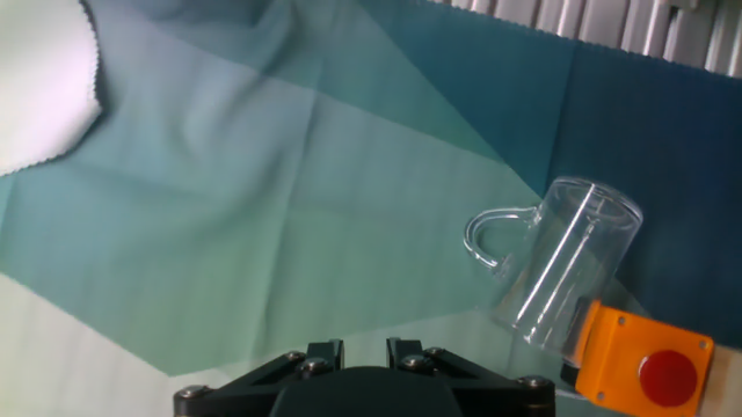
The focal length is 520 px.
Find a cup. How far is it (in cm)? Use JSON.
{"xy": [554, 271], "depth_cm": 43.7}
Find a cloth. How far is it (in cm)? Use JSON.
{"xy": [50, 109], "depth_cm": 44.5}
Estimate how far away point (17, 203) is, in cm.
44.6
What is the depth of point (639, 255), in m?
0.46
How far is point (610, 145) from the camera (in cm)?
46.1
